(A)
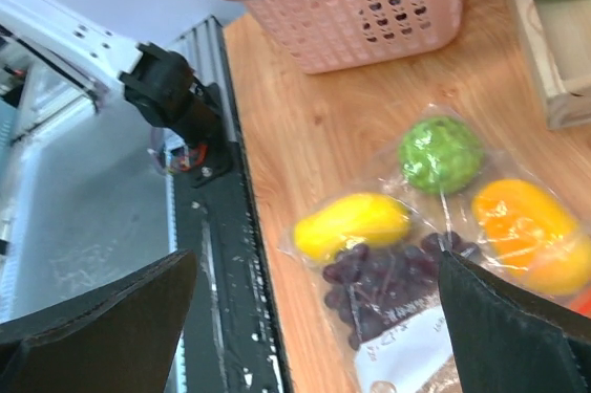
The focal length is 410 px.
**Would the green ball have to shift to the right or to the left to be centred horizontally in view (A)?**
left

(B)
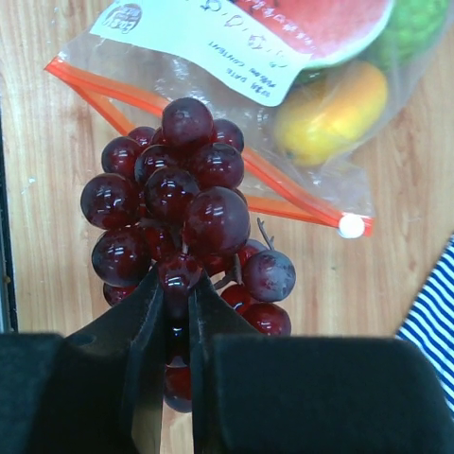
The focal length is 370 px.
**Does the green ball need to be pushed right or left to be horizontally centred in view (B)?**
left

